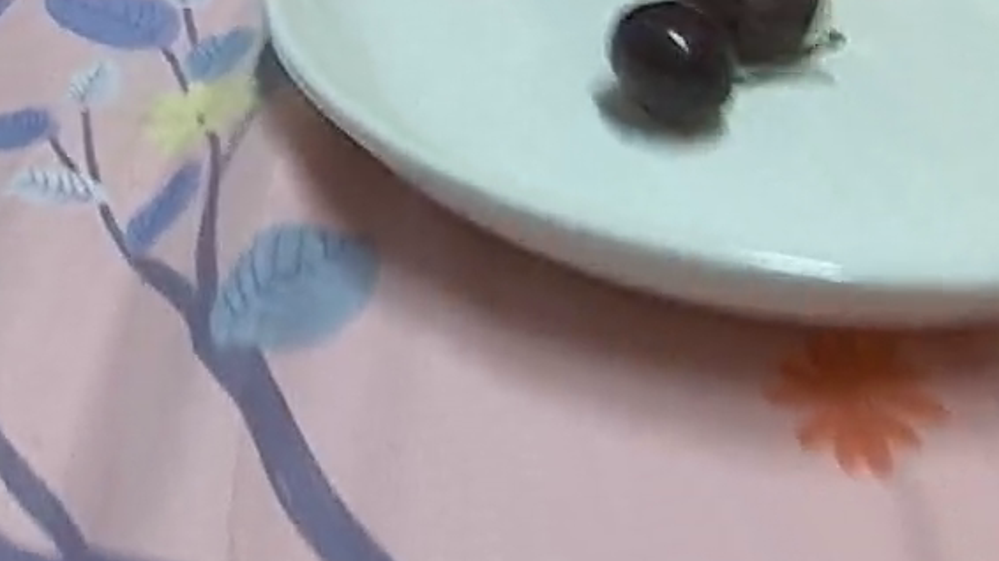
Does the dark round fruit seen at (673,57) fit in 1 cm of space side to side? Yes or no?
no
What distance separates the dark round fruit seen at (673,57) from the camera, in centimetres?
22.6 cm
